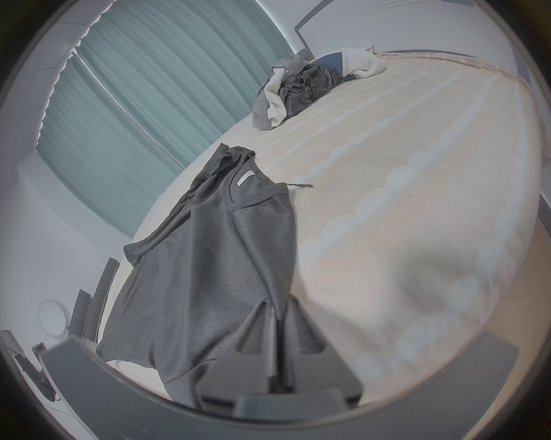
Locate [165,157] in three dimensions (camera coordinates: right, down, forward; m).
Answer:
(-1.220, -0.697, 1.350)

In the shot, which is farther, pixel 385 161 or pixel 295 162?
pixel 295 162

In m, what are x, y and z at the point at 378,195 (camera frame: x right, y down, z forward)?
(0.073, -0.018, 0.092)

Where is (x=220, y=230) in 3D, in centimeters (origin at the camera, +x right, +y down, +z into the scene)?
(-5.9, 1.1, 15.5)

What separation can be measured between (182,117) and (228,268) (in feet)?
5.74

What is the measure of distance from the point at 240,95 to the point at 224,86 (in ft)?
0.60

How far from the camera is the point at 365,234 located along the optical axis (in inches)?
3.28

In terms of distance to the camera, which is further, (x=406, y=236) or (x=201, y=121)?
(x=201, y=121)

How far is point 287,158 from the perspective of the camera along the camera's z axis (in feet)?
0.64

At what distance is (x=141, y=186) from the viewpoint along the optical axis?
146.1cm

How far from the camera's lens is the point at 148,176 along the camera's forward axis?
1417mm

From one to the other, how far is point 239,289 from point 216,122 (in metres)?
1.70

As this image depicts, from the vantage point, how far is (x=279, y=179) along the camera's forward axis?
0.17 metres

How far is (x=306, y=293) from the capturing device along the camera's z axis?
0.275 ft

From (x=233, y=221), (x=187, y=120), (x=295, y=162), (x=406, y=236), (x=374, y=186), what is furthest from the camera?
(x=187, y=120)

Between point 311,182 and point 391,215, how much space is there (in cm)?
7.8

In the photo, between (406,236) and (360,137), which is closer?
(406,236)

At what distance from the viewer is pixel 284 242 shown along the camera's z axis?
0.348 ft

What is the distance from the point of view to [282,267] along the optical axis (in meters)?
0.10

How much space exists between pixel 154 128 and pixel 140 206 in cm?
108.1

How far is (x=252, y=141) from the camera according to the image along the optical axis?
0.35m

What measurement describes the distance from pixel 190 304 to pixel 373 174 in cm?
18.5

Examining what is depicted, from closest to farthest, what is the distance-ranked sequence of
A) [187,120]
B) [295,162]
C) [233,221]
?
[233,221] < [295,162] < [187,120]
